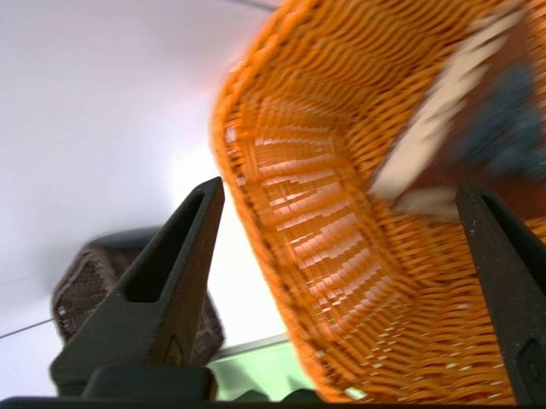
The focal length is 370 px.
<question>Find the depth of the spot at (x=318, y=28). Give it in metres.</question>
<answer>0.181 m or so.</answer>
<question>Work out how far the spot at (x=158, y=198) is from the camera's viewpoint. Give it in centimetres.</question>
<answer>It's roughly 36.7 cm from the lens.</answer>
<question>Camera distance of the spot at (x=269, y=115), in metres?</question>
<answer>I'd say 0.230 m.</answer>
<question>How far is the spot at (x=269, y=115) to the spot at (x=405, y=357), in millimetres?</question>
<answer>Roughly 159 mm in a straight line.</answer>
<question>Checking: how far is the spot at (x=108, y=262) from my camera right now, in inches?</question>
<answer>Its depth is about 15.4 in.</answer>
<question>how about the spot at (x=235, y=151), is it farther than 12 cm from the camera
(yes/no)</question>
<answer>Yes</answer>
